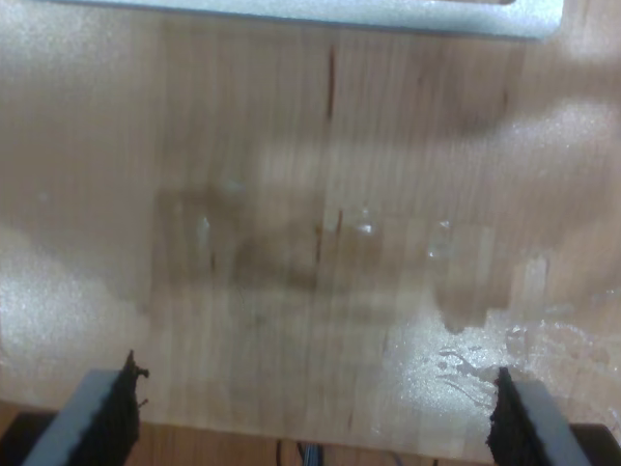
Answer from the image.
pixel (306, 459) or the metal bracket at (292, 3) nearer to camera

The metal bracket at (292, 3).

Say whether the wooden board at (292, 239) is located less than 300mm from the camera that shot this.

Yes.

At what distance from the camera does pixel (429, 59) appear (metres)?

Roughly 0.154m from the viewpoint.

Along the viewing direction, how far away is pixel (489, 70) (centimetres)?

The depth is 15.4cm.

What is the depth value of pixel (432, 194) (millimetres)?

163mm from the camera.

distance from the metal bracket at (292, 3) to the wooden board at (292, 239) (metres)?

Roughly 0.059m.

